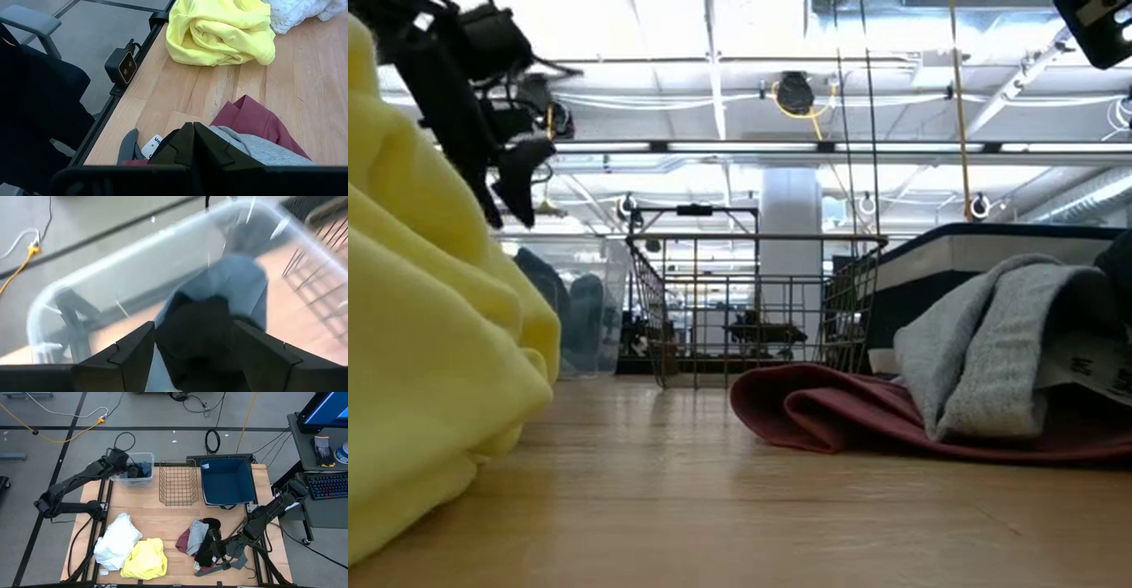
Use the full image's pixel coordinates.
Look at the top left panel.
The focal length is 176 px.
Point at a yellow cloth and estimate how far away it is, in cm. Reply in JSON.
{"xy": [220, 29], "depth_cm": 27.8}
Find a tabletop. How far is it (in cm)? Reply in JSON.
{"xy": [212, 86], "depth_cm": 30.8}
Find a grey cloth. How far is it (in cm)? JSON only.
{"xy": [261, 152], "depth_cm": 18.4}
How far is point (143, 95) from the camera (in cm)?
30.2
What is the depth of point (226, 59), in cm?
31.3
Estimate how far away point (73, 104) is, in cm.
66.9
